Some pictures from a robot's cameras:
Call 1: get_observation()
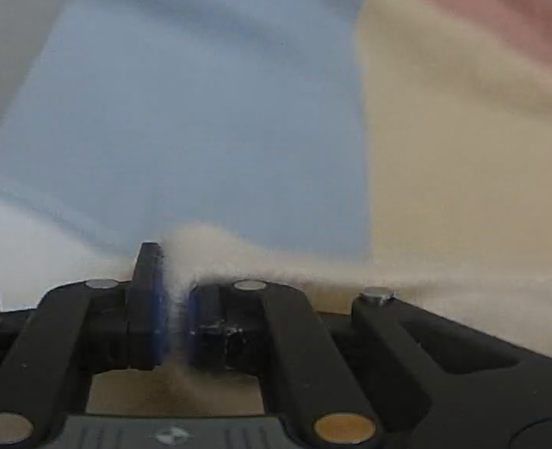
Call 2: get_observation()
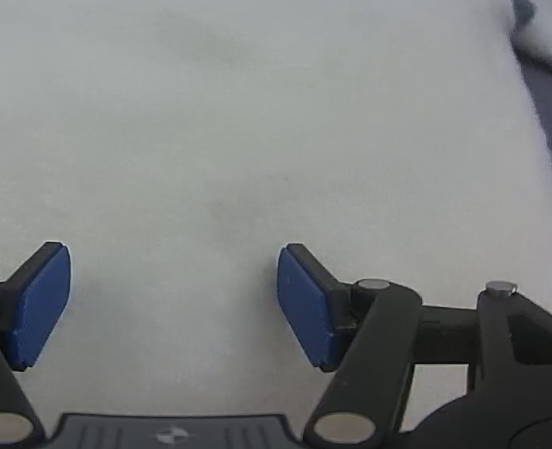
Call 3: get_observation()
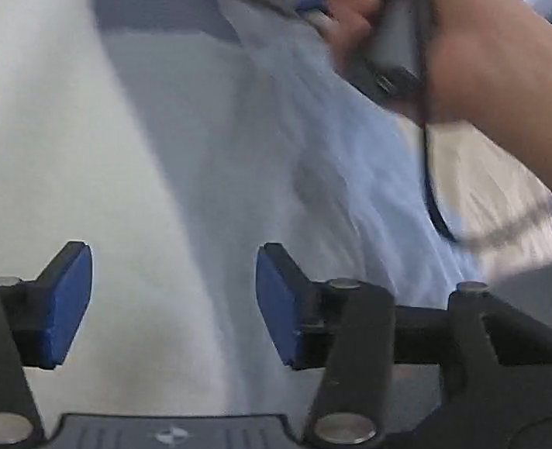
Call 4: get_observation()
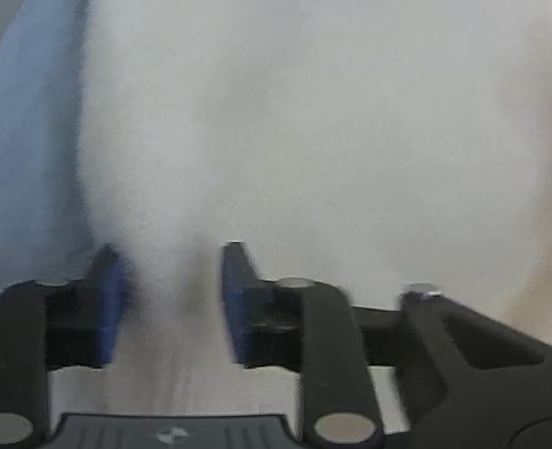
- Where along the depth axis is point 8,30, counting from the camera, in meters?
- 0.213 metres
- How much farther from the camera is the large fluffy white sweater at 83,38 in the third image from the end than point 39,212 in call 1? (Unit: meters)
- 0.063 metres
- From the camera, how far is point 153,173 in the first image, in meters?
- 0.182 metres
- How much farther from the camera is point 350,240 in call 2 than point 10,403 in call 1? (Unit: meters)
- 0.128 metres
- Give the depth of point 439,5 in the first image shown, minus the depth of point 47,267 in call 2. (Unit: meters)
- 0.186 metres
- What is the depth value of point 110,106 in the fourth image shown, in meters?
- 0.190 metres
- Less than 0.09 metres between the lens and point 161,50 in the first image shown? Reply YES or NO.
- NO
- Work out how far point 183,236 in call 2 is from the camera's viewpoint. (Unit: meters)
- 0.179 metres
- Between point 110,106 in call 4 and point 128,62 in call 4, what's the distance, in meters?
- 0.019 metres
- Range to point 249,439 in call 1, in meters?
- 0.067 metres
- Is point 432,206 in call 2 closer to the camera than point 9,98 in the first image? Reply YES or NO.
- NO
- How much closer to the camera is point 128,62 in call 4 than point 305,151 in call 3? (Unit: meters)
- 0.201 metres
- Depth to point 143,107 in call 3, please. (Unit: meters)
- 0.327 metres
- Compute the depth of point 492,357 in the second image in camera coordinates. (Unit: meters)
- 0.082 metres
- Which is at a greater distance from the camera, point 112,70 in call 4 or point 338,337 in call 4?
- Point 112,70 in call 4
